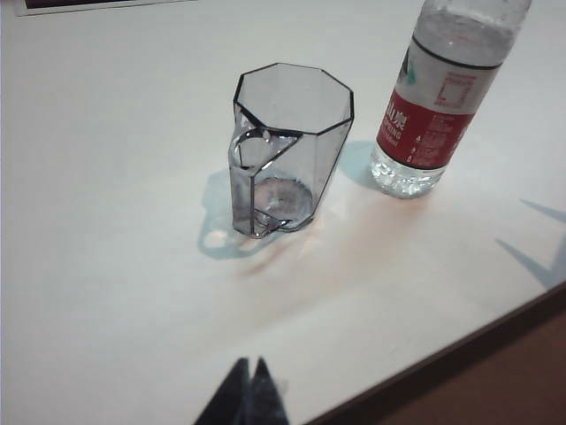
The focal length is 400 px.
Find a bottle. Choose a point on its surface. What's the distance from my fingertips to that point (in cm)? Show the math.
Where the fingertips would meet: pixel (251, 374), depth ≈ 9.5 cm
Bottle: pixel (462, 40), depth ≈ 25.9 cm
Ahead = object depth - fingertip depth = 25.9 - 9.5 = 16.4 cm
Right of the fingertips ≈ 12.0 cm
Down from the fingertips ≈ -14.9 cm
Total distance = √(ahead² + right² + down²) = √(16.4² + 12.0² + (-14.9)²) = 25.2 cm
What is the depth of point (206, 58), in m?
0.478
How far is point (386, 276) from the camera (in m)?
0.302
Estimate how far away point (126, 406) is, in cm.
22.5
